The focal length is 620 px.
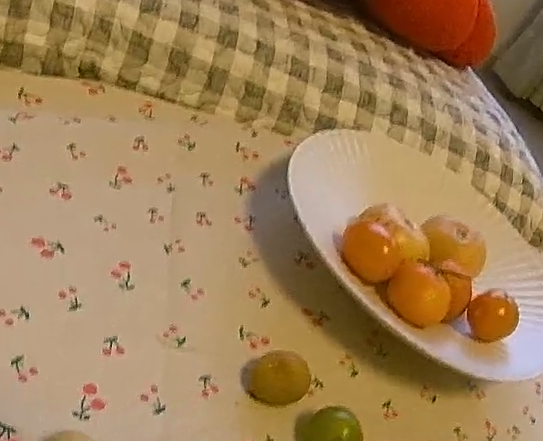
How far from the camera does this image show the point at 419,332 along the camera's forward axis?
0.34 m

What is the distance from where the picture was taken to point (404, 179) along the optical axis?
0.45 metres

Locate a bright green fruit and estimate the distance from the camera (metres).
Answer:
(332,433), 0.271 metres

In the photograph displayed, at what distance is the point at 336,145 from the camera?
42.6 centimetres

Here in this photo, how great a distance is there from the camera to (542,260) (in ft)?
1.79

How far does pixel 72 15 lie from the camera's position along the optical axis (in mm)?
399

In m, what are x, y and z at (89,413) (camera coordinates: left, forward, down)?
(0.077, 0.244, 0.081)

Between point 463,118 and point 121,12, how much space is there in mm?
306

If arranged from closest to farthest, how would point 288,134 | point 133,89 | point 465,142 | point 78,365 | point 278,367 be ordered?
point 78,365 < point 278,367 < point 133,89 < point 288,134 < point 465,142

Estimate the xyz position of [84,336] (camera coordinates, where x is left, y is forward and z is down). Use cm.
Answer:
(8.6, 27.3, 5.2)

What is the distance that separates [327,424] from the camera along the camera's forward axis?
0.27 meters

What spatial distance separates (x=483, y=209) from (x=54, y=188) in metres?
0.31

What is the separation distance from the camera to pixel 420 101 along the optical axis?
1.695 feet

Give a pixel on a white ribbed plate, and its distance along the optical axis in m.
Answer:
[329,164], 0.413 m

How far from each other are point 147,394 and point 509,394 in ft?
0.83

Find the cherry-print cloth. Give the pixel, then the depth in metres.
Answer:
(24, 272), 0.284 metres

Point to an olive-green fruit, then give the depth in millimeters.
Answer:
[278, 377], 283 millimeters

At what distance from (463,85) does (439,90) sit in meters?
0.07

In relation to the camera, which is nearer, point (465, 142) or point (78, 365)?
point (78, 365)

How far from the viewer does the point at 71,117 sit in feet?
1.25

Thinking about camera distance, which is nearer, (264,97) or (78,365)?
(78,365)
